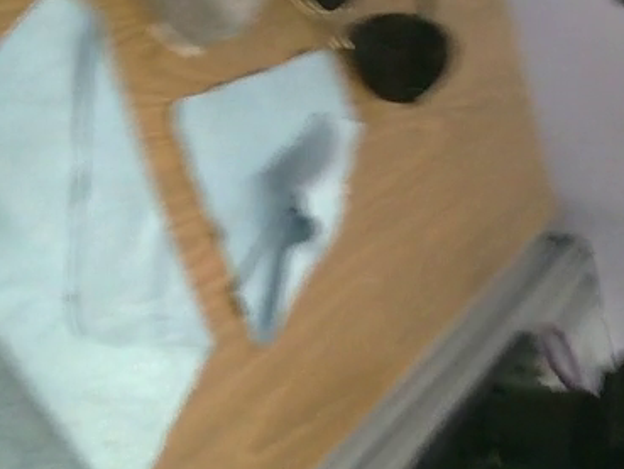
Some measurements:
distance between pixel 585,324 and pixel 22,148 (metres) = 0.616
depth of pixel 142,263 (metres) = 0.250
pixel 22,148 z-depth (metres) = 0.217
